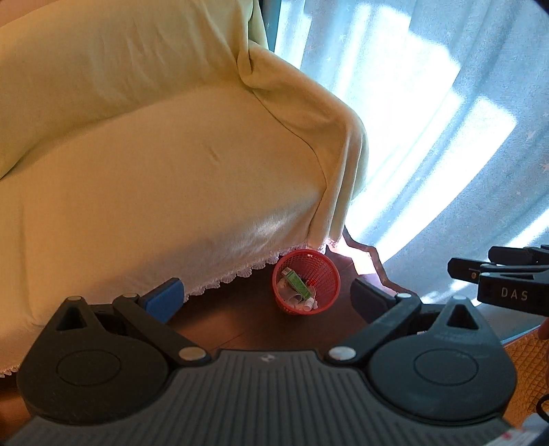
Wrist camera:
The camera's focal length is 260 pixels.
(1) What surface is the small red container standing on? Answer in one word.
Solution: Floor
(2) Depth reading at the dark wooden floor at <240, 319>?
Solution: That's 75.7cm.
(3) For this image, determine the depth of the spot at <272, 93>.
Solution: 69.1cm, roughly.
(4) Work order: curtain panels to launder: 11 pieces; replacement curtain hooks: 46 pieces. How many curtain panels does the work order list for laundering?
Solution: The work order lists 11 pieces for laundering.
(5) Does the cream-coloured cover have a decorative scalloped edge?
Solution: Yes, the cream cover has a scalloped edge.
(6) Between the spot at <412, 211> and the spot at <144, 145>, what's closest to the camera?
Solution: Going with the spot at <144, 145>.
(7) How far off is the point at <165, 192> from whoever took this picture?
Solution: Around 53.2cm.
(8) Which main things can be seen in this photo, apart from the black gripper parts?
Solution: Cream cover, pale blue curtain, red bin, brown floor
